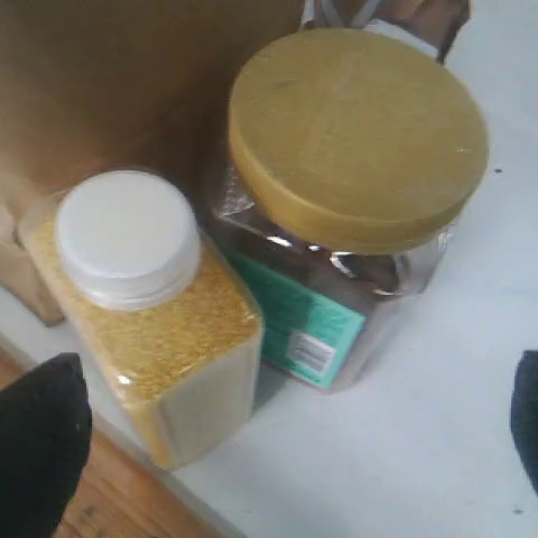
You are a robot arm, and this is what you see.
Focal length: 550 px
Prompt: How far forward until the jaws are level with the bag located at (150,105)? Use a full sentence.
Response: The forward offset of the bag located at (150,105) from the gripper's fingertips along the gripper's axis is 122 mm.

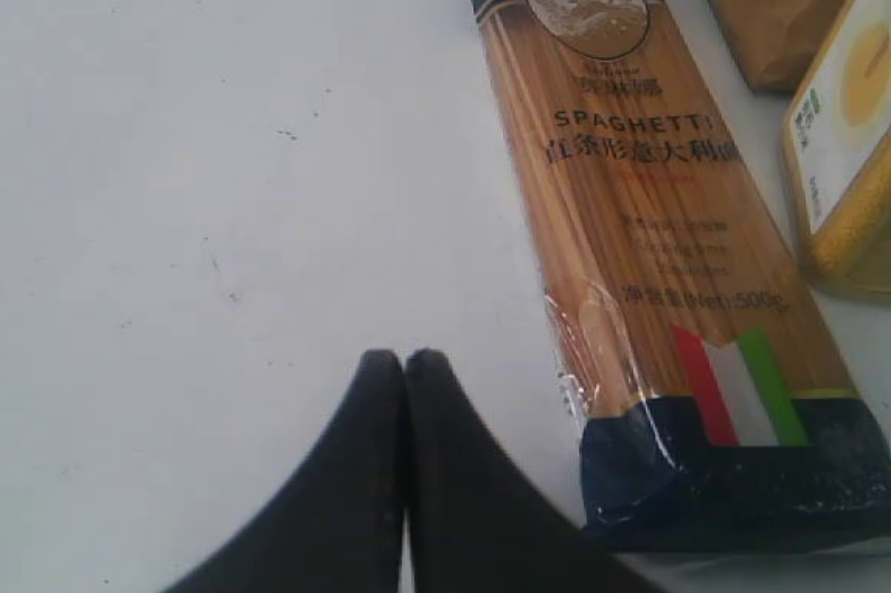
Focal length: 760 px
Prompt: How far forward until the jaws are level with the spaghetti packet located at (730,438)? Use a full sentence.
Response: The forward offset of the spaghetti packet located at (730,438) from the gripper's fingertips along the gripper's axis is 31 mm.

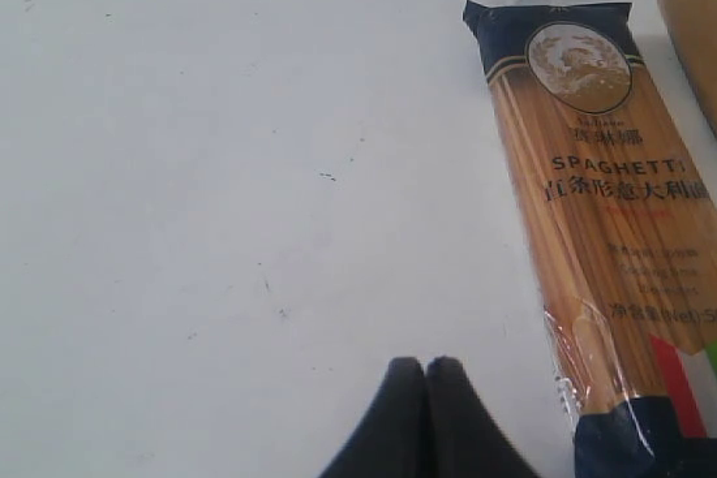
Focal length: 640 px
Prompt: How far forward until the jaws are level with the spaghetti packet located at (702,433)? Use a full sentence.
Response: The forward offset of the spaghetti packet located at (702,433) from the gripper's fingertips along the gripper's axis is 31 mm.

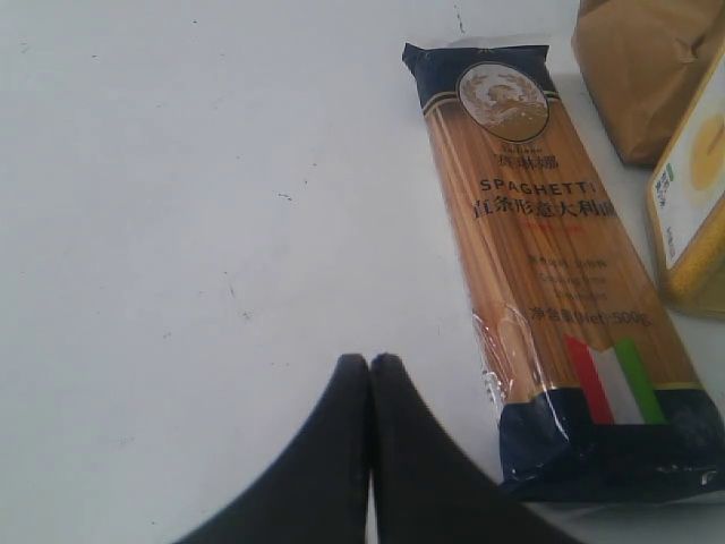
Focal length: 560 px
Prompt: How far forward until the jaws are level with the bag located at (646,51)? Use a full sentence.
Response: The forward offset of the bag located at (646,51) from the gripper's fingertips along the gripper's axis is 222 mm.

